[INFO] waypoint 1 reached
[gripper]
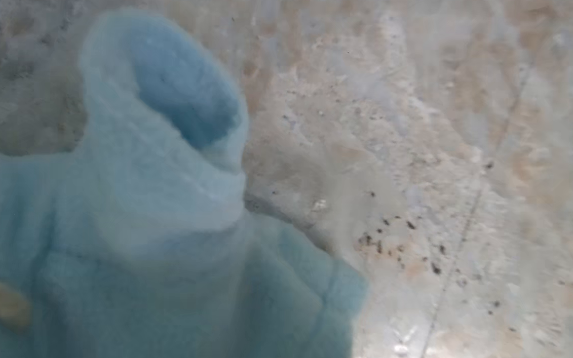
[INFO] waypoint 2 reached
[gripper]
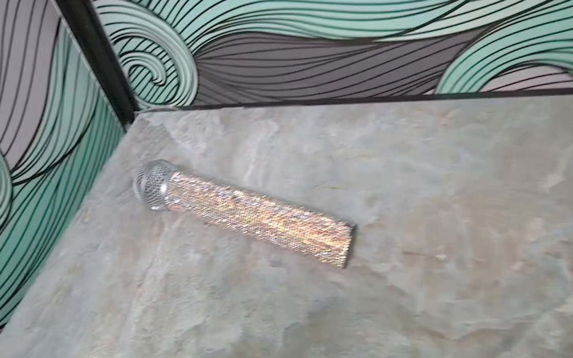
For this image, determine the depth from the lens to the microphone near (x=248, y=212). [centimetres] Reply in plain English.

Roughly 30.3 cm.

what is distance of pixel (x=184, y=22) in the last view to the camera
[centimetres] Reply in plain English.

That's 46.4 cm.

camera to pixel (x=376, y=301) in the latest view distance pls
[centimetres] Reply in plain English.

I'd estimate 27.0 cm.

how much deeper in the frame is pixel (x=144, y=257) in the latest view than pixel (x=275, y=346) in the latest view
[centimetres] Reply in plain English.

Looks like 7.1 cm.

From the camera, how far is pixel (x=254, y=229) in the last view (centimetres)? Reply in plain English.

Close to 30.2 cm.

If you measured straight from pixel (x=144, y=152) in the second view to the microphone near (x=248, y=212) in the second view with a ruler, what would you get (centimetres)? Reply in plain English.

Roughly 21.4 cm in a straight line.

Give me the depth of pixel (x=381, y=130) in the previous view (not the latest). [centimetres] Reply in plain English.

Estimated at 12.6 cm.

